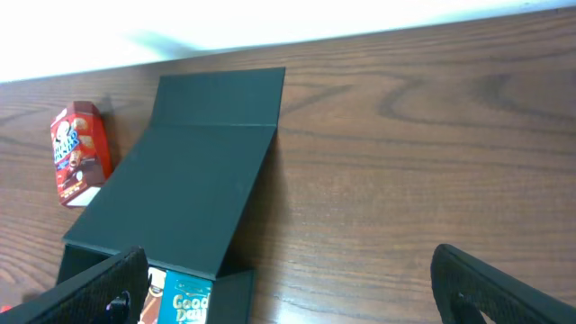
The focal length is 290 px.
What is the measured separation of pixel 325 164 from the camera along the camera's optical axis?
320 mm

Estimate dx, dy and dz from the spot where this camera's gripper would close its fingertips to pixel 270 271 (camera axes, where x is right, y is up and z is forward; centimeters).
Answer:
(-1.6, -8.5, 22.0)

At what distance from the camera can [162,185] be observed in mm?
333

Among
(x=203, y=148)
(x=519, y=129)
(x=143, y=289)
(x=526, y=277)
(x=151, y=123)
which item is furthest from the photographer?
(x=151, y=123)

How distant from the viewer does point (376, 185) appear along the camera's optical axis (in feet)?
0.972

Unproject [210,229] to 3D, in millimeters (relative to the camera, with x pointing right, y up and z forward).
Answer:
(-72, -66, 278)

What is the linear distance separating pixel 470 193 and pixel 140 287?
27.8 centimetres

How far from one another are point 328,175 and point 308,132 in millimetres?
56

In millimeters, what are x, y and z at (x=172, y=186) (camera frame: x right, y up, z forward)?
(-127, -30, 328)

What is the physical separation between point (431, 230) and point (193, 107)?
12.72 inches

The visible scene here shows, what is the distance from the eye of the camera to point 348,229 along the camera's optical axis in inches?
11.67

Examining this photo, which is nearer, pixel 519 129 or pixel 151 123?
pixel 519 129

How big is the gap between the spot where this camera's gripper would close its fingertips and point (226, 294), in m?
0.203

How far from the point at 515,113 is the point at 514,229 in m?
0.106

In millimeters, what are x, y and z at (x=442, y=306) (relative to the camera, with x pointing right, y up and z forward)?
(48, -44, 88)

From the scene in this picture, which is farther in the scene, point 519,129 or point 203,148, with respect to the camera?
point 203,148

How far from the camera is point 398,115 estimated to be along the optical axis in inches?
11.99

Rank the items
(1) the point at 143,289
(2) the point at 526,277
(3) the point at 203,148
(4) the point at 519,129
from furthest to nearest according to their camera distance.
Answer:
1. (3) the point at 203,148
2. (4) the point at 519,129
3. (2) the point at 526,277
4. (1) the point at 143,289

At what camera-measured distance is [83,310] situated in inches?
2.66

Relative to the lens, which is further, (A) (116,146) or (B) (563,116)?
(A) (116,146)

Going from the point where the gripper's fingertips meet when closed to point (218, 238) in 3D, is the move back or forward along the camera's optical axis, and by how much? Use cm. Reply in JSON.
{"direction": "forward", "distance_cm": 17.6}

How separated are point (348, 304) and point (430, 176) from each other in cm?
14.7

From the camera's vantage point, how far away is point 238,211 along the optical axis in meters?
0.283

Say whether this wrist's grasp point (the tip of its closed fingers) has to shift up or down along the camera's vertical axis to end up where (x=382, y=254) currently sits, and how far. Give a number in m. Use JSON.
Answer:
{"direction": "down", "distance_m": 0.056}

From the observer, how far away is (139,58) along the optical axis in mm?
472

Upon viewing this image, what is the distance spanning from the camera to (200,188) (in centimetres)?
31.6

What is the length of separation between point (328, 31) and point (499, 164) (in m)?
0.232
